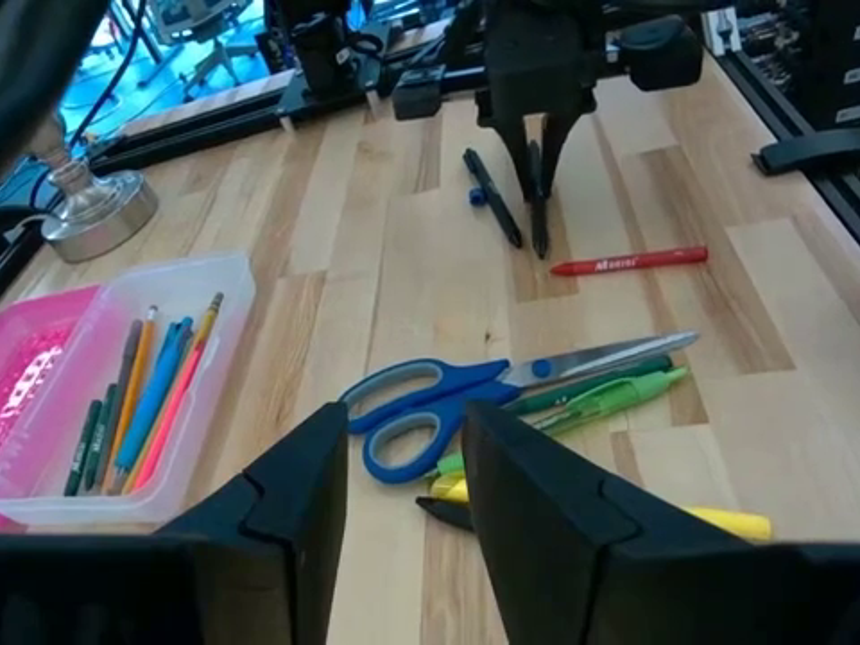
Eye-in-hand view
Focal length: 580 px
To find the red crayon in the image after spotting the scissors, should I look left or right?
Right

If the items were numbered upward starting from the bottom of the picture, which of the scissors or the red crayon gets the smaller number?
The scissors

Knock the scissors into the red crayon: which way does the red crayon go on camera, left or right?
Right

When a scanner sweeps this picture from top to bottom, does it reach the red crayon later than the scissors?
No

